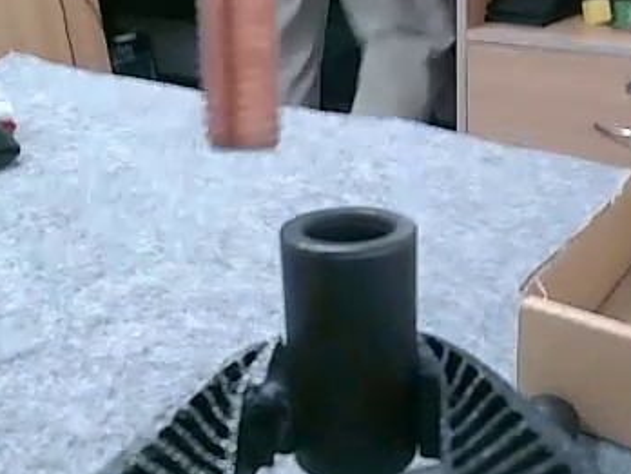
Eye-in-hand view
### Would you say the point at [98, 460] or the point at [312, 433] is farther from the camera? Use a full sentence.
Comparing the point at [312, 433] and the point at [98, 460], the more distant object is the point at [98, 460].

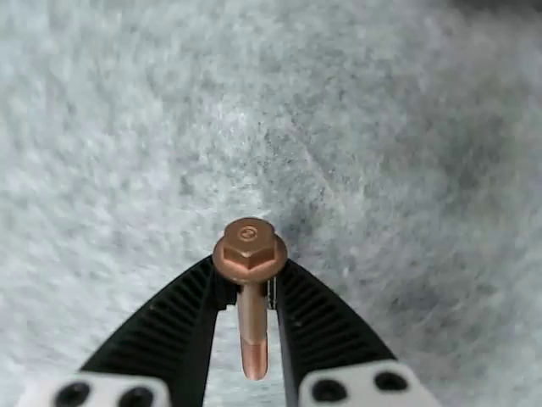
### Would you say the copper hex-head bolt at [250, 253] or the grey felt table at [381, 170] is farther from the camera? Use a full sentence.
Comparing the grey felt table at [381, 170] and the copper hex-head bolt at [250, 253], the more distant object is the grey felt table.

